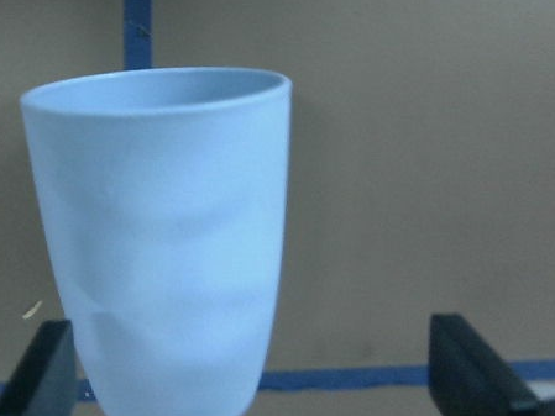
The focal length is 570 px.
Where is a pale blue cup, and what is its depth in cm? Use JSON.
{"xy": [160, 164], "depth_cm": 15.6}
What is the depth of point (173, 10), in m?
0.214
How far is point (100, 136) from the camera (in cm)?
15.6
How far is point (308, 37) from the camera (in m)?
0.219
